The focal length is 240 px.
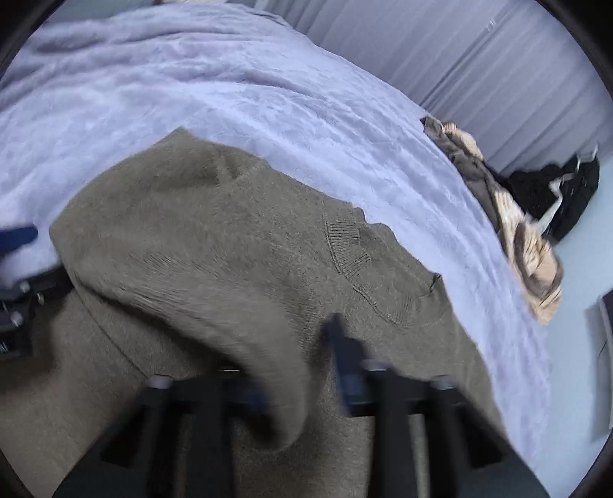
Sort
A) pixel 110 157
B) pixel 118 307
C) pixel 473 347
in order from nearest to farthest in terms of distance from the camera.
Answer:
1. pixel 118 307
2. pixel 110 157
3. pixel 473 347

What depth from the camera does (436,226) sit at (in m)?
0.291

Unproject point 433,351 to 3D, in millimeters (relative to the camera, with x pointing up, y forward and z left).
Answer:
(-86, 189, -128)

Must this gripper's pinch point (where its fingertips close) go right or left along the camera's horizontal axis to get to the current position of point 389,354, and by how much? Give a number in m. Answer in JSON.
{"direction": "right", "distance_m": 0.070}

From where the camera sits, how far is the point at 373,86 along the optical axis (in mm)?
711

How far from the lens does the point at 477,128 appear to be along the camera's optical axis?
106.8cm

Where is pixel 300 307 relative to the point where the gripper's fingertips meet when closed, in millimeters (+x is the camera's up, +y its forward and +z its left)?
(8, 17, 1)

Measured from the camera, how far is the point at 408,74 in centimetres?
107.8

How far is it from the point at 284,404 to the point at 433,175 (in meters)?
0.488

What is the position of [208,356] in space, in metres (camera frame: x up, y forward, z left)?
(-0.049, 0.108, 0.047)

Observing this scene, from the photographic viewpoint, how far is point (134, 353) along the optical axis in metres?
0.094

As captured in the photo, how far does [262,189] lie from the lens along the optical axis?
7.58 inches

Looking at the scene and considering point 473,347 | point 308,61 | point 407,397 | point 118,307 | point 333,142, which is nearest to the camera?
point 407,397

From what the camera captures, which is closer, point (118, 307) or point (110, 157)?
point (118, 307)

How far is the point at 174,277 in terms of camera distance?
122 millimetres

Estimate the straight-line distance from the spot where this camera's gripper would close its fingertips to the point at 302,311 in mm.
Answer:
16

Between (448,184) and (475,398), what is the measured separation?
424mm

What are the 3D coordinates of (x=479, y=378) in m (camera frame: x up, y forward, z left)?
(-0.143, 0.199, -0.219)

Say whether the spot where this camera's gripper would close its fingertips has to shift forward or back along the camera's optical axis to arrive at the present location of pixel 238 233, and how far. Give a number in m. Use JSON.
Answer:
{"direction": "forward", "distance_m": 0.030}

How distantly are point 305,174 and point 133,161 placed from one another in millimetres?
170

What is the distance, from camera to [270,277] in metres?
0.150

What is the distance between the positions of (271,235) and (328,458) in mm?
156

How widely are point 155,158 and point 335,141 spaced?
237 mm

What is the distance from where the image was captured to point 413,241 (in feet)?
0.840

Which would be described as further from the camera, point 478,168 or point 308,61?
point 308,61

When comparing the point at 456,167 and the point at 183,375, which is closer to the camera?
the point at 183,375

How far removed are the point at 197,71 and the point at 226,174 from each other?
1.023 ft
